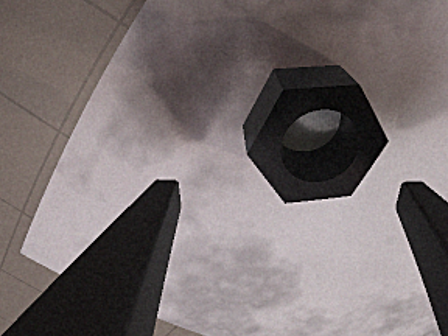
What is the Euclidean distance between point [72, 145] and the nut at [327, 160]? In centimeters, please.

9.1 centimetres

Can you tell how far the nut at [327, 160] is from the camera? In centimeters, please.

12.6 centimetres

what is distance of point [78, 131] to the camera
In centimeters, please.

13.0 centimetres

